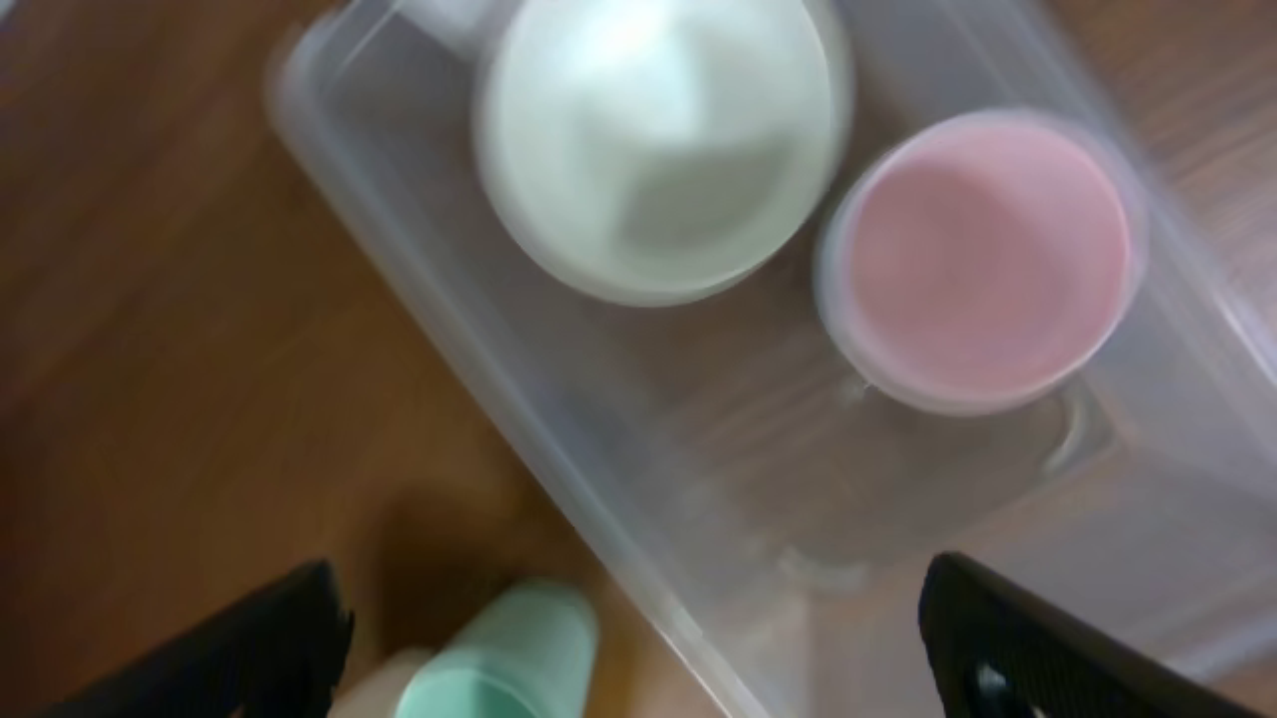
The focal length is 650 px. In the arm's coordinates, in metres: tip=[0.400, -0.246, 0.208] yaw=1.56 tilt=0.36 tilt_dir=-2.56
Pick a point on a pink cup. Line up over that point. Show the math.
Pink cup: pixel (982, 256)
Going straight down, the gripper lands at: (735, 362)
Error right in the image ≈ 0.078 m
Error up in the image ≈ 0.049 m
Image right, in the arm's axes = (cos(yaw), sin(yaw)) = (cos(1.56), sin(1.56)) = (0.011, 1.000)
Image up, in the arm's axes = (-sin(yaw), cos(yaw)) = (-1.000, 0.011)
Move = error right × image right + error up × image up = 0.078 × (0.011, 1.000) + 0.049 × (-1.000, 0.011) = (-0.048, 0.079) m
Goal = tip + move = (0.400, -0.246) + (-0.048, 0.079) = (0.352, -0.167) m
Distance to move = √((-0.048)² + 0.079²) = 0.092 m
Lined up already (within 0.02 m)? 0.092 ≥ 0.02, so no
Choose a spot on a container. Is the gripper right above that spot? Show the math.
Container: pixel (765, 495)
Going straight down, the gripper lands at: (735, 362)
Error right in the image ≈ 0.017 m
Error up in the image ≈ -0.065 m
Image right, in the arm's axes = (cos(yaw), sin(yaw)) = (cos(1.56), sin(1.56)) = (0.011, 1.000)
Image up, in the arm's axes = (-sin(yaw), cos(yaw)) = (-1.000, 0.011)
Move = error right × image right + error up × image up = 0.017 × (0.011, 1.000) + (-0.065) × (-1.000, 0.011) = (0.065, 0.016) m
Goal = tip + move = (0.400, -0.246) + (0.065, 0.016) = (0.465, -0.230) m
Distance to move = √(0.065² + 0.016²) = 0.067 m
Lined up (within 0.02 m)? 0.067 ≥ 0.02, so no
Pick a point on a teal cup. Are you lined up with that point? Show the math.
Teal cup: pixel (511, 669)
Going straight down, the gripper lands at: (735, 362)
Error right in the image ≈ -0.079 m
Error up in the image ≈ -0.113 m
Image right, in the arm's axes = (cos(yaw), sin(yaw)) = (cos(1.56), sin(1.56)) = (0.011, 1.000)
Image up, in the arm's axes = (-sin(yaw), cos(yaw)) = (-1.000, 0.011)
Move = error right × image right + error up × image up = -0.079 × (0.011, 1.000) + (-0.113) × (-1.000, 0.011) = (0.112, -0.080) m
Goal = tip + move = (0.400, -0.246) + (0.112, -0.080) = (0.512, -0.326) m
Distance to move = √(0.112² + (-0.080)²) = 0.138 m
Lined up (within 0.02 m)? 0.138 ≥ 0.02, so no
